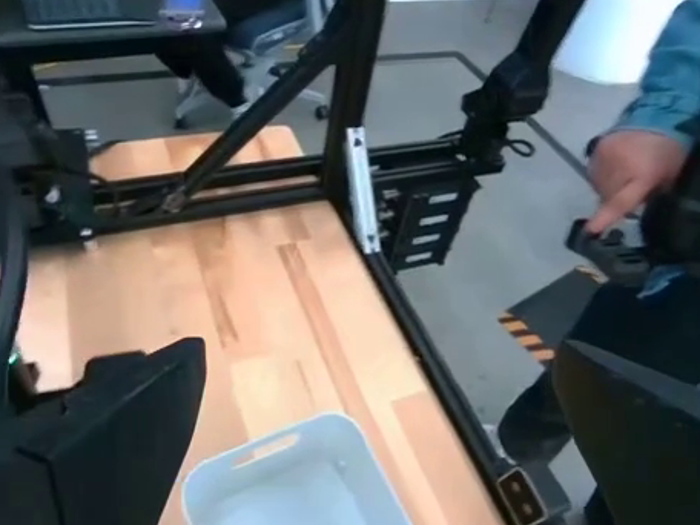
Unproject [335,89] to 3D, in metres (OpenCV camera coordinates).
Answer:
(-0.018, -0.199, 0.575)

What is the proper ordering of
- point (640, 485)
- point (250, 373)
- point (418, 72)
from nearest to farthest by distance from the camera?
point (640, 485) < point (250, 373) < point (418, 72)

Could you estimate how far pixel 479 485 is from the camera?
0.45m

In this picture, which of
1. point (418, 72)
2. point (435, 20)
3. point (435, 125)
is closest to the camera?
point (435, 125)

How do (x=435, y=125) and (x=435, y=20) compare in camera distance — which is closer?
(x=435, y=125)

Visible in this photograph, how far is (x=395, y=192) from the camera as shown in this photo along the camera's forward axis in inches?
29.18

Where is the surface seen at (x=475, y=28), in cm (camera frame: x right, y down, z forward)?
(74.3, -139.9, 300.7)

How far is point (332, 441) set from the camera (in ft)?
1.35

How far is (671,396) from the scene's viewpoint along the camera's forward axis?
76mm

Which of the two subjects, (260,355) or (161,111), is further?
(161,111)

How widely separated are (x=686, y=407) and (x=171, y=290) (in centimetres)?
53.5

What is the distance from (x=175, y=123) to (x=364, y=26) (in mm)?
1544

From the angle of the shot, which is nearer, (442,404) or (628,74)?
(442,404)

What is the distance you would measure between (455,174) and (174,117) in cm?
147.9

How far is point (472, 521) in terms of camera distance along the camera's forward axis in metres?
0.43

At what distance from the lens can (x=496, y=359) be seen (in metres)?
1.42

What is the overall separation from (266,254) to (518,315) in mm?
1106

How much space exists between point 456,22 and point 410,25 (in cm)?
33.3

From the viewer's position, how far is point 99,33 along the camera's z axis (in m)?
0.78

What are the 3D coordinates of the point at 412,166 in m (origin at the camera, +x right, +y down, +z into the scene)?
(0.091, -0.142, 0.745)

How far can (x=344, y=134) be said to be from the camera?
616 millimetres

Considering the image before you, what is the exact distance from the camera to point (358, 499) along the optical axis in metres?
0.41

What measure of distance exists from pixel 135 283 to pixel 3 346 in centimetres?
29.5
